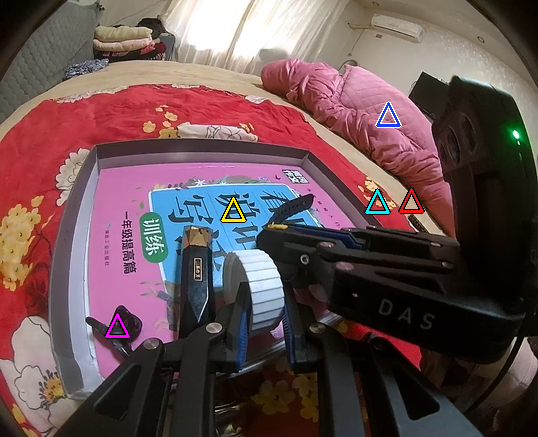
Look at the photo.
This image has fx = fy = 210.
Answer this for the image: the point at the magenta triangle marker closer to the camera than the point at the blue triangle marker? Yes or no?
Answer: Yes.
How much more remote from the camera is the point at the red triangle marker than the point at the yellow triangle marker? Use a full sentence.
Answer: Relative to the camera, the point at the red triangle marker is deeper than the point at the yellow triangle marker by 34.2 cm.
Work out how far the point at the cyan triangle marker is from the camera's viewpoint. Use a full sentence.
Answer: The point at the cyan triangle marker lies at roughly 35.0 cm from the camera.
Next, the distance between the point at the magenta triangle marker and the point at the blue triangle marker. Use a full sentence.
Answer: As the crow flies, the point at the magenta triangle marker to the point at the blue triangle marker is 106.1 cm.
